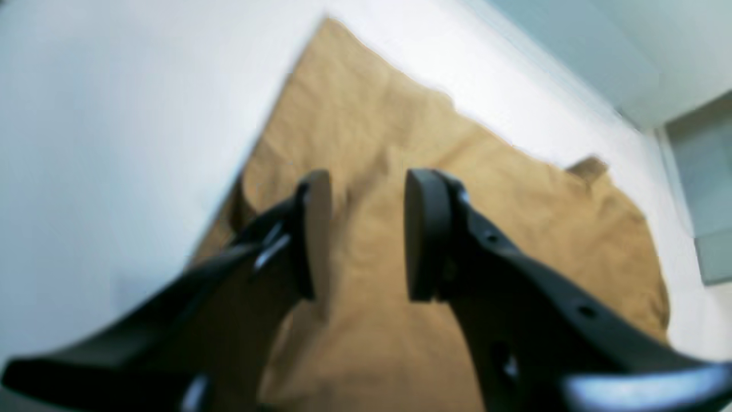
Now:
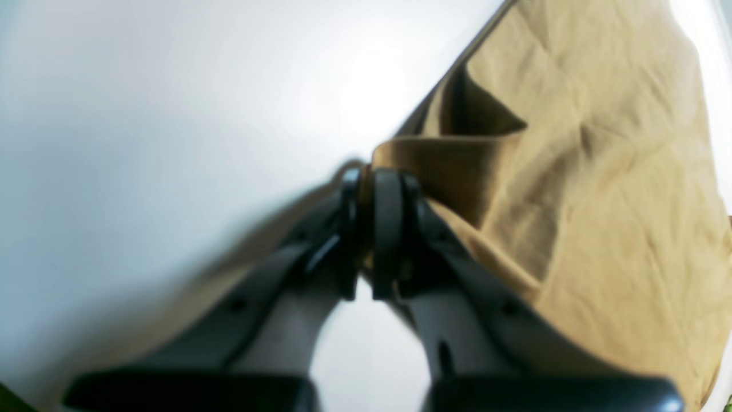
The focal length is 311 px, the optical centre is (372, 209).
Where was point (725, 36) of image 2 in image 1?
[481, 74]
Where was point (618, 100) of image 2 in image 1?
[359, 169]
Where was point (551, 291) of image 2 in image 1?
[339, 326]
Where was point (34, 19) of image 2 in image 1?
out of view
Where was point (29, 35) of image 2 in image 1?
out of view
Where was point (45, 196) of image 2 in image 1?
out of view
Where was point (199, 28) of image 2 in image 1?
out of view
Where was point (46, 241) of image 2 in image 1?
out of view
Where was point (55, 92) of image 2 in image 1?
out of view
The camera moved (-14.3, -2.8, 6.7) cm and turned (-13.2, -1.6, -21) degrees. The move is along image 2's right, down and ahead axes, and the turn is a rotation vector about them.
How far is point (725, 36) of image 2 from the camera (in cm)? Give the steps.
Same point in image 1: (481, 74)
Lens distortion: too large to triangulate
Depth by eye: about 33.6 cm
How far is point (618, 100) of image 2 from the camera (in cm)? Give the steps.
Same point in image 1: (359, 169)
Lens distortion: small
With the camera's turn undone = (359, 169) rotated by (13.2, 1.6, 21) degrees = (397, 94)
Disparity in x = 397 - 618 = -221 px
Pixels from centre = 397 - 372 = 25 px
Depth = (focal length * move right - pixels from centre * move ahead) / disparity = (311 * (-14.3) - 25 * 6.7) / (-221) = (-4447.3 - 167.5) / (-221) = -4614.8 / (-221) = 20.9 cm
